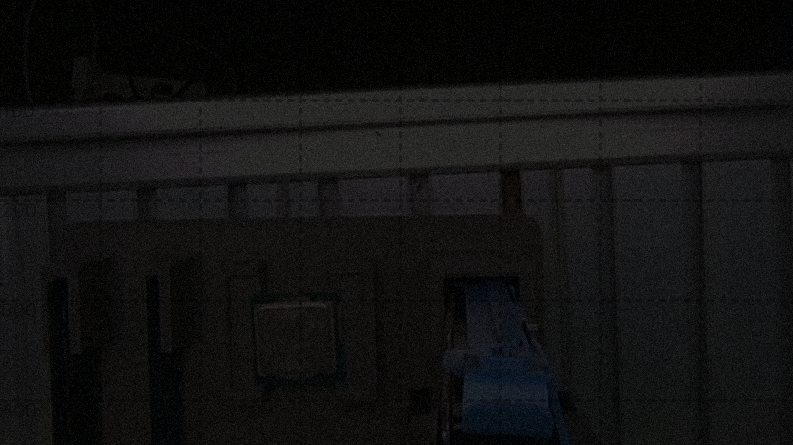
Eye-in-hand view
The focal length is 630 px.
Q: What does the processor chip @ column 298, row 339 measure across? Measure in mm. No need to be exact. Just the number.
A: 37
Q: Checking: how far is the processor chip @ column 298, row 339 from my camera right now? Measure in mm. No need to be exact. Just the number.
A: 256
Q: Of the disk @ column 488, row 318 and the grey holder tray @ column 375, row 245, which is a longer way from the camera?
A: grey holder tray
